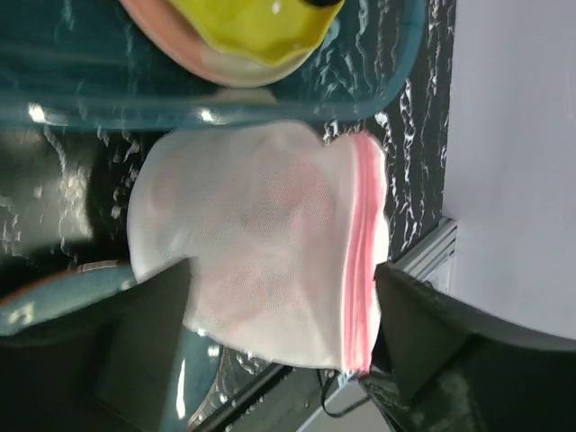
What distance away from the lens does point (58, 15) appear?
200 mm

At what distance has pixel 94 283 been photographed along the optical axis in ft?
0.78

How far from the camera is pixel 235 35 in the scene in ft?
0.82

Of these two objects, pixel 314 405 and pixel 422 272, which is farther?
pixel 422 272

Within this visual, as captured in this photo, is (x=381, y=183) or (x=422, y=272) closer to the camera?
(x=381, y=183)

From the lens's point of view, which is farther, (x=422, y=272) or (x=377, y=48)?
(x=422, y=272)

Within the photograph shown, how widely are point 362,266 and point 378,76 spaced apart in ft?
0.66

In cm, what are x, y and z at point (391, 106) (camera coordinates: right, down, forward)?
(12.8, -14.2, 44.0)

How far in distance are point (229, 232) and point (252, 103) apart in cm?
7.9

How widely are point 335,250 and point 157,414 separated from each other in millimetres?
104

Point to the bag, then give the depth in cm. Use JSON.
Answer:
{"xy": [253, 243], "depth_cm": 19.0}

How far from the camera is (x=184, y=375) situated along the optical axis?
32.2 cm

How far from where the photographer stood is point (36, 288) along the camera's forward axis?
210mm

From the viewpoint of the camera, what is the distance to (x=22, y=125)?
139 mm

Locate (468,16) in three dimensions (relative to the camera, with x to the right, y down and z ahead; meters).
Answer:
(0.259, -0.293, 0.502)

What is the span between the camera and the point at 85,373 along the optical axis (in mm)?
66

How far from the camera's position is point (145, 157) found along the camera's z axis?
10.07 inches

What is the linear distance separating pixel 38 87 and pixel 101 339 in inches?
7.82
